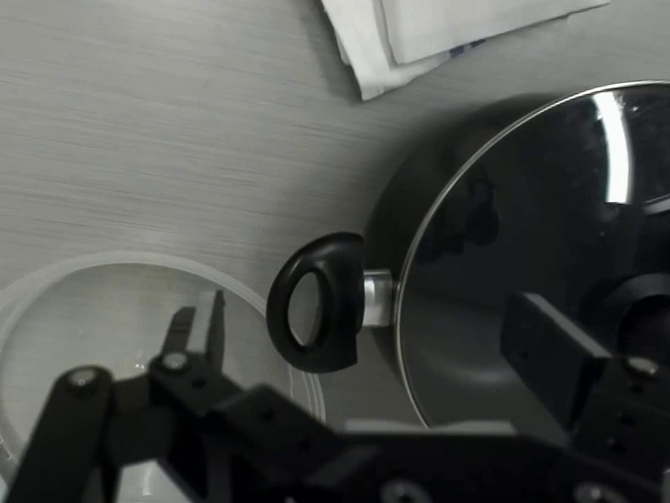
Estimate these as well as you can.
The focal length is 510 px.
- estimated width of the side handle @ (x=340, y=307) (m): 0.052
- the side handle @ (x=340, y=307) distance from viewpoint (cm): 27.1
